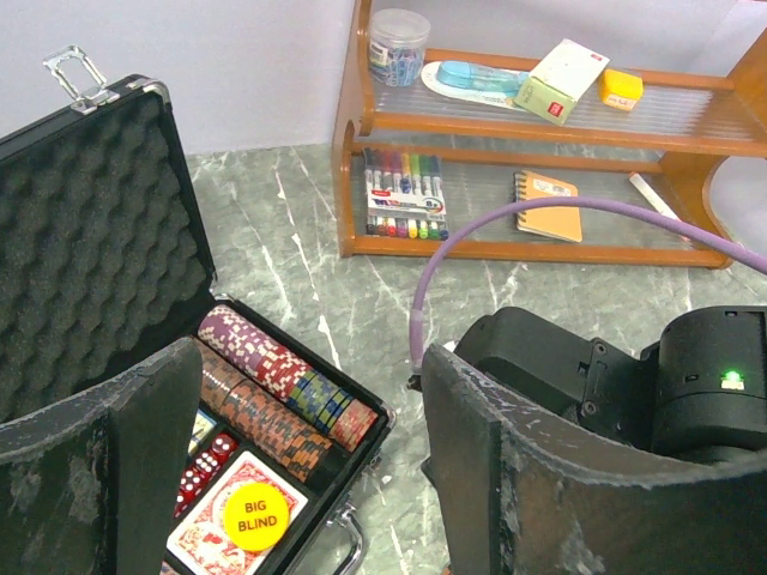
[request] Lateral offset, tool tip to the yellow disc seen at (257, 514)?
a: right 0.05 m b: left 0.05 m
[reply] b: left 0.05 m
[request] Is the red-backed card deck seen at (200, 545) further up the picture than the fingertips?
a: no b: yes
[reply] a: no
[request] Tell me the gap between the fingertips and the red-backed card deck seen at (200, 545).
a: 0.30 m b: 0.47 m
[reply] a: 0.30 m
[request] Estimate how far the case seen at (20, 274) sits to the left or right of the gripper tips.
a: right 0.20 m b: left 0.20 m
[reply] b: left 0.20 m
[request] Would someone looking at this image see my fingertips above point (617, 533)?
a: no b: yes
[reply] b: yes
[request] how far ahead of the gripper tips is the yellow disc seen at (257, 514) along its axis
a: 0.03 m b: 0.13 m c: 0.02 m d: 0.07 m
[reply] a: 0.03 m
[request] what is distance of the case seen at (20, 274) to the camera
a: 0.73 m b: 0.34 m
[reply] b: 0.34 m
